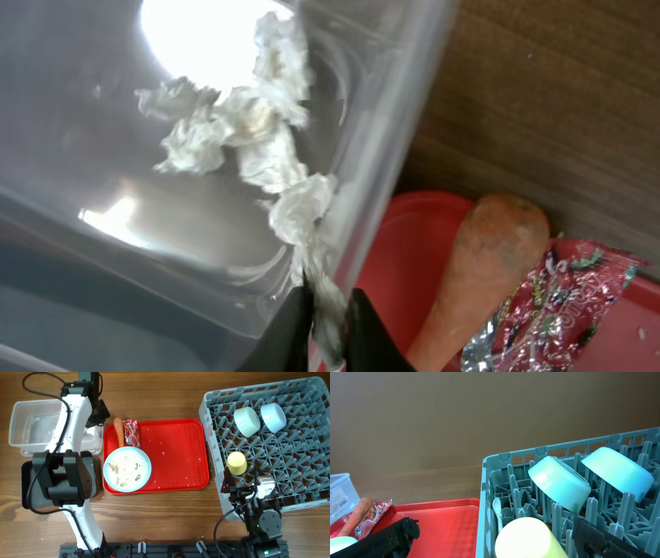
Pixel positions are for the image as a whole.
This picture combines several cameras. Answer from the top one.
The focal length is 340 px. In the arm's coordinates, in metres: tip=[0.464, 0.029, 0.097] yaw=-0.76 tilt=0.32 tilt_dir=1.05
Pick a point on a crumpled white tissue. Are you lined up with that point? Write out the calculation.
Crumpled white tissue: at (248, 123)
Going straight down, the gripper lands at: (344, 216)
Gap right in the picture ~ -0.056 m
Gap up in the picture ~ 0.054 m
Picture right, in the arm's axes = (cos(yaw), sin(yaw)) = (cos(-0.76), sin(-0.76)) = (0.725, -0.689)
Picture up, in the arm's axes = (-sin(yaw), cos(yaw)) = (0.689, 0.725)
Move = gap right * picture right + gap up * picture up = -0.056 * (0.725, -0.689) + 0.054 * (0.689, 0.725) = (-0.003, 0.078) m
New position = tip + move = (0.464, 0.029) + (-0.003, 0.078) = (0.461, 0.107) m
Length of the move = sqrt((-0.003)**2 + 0.078**2) = 0.078 m
Lined up (within 0.02 m)? 0.078 >= 0.02, so no
